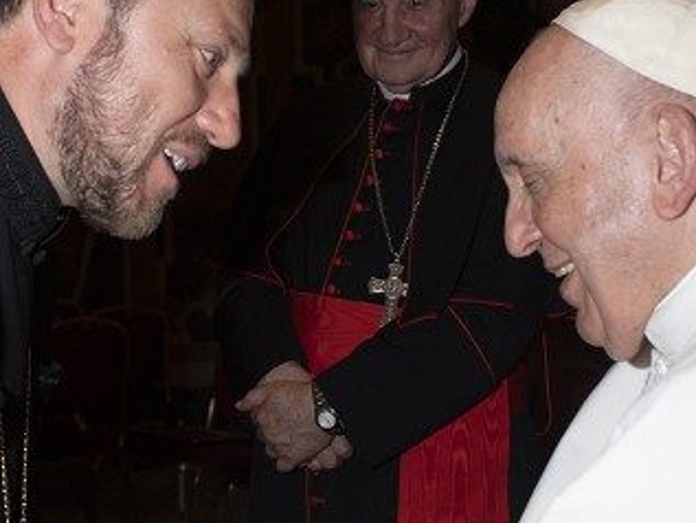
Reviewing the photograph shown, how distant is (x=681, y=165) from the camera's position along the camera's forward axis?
187 cm

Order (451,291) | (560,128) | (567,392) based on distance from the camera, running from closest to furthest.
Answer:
(560,128) < (451,291) < (567,392)

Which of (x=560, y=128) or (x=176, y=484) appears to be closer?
(x=560, y=128)

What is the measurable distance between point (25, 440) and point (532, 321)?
64.1 inches

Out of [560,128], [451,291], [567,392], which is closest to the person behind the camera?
[560,128]

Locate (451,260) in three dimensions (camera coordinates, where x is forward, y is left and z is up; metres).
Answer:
(3.71, -0.25, 0.00)

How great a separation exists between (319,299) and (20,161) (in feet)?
6.32

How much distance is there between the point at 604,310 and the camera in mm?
2004

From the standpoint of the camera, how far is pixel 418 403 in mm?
3407

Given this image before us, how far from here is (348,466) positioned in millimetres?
3553

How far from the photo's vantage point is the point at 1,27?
1.90m

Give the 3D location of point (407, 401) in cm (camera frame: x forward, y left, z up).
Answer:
(340, -13, -31)

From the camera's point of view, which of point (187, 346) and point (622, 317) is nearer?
point (622, 317)

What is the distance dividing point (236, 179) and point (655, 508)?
7.43 metres

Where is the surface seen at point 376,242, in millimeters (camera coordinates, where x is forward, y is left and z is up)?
(3796, -70, 46)

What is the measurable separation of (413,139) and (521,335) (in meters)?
0.64

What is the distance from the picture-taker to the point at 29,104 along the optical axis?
6.18 feet

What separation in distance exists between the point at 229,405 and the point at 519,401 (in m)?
0.81

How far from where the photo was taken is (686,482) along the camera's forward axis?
5.31ft

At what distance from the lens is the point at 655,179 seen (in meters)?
1.88

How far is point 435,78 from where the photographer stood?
3.86 metres

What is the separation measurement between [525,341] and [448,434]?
0.91ft

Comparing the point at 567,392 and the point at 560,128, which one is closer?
the point at 560,128
